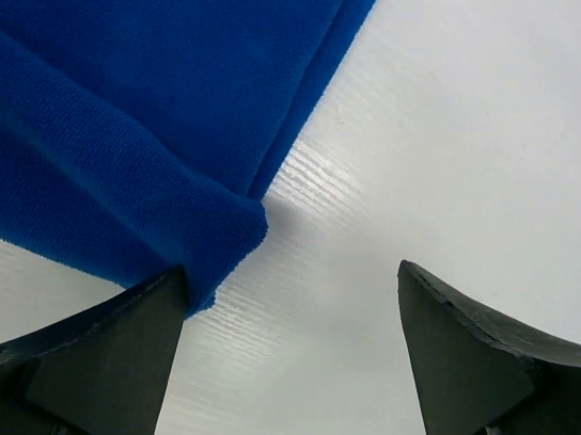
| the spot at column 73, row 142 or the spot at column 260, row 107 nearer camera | the spot at column 73, row 142 |
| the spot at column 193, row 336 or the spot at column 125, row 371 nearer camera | the spot at column 125, row 371 |
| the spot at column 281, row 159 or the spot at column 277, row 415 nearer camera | the spot at column 281, row 159 |
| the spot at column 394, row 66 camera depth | 20 cm |
